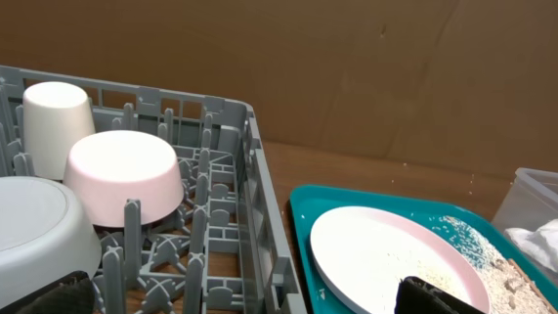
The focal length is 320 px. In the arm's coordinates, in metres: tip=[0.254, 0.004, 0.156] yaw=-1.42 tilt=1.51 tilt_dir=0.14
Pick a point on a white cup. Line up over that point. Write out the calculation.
White cup: at (57, 109)
Spot straight below the gripper: below the picture
Gap right in the picture ≈ -0.173 m
Gap up in the picture ≈ 0.227 m
Picture right, in the arm's axes = (cos(yaw), sin(yaw)) = (cos(-1.42), sin(-1.42)) = (0.150, -0.989)
Picture up, in the arm's axes = (-sin(yaw), cos(yaw)) = (0.989, 0.150)
Move = gap right × picture right + gap up × picture up = -0.173 × (0.150, -0.989) + 0.227 × (0.989, 0.150) = (0.199, 0.205) m
New position = tip + move = (0.254, 0.004) + (0.199, 0.205) = (0.453, 0.209) m
Length of the move = √(0.199² + 0.205²) = 0.286 m
Lined up before the move (within 0.02 m)? 0.286 ≥ 0.02, so no
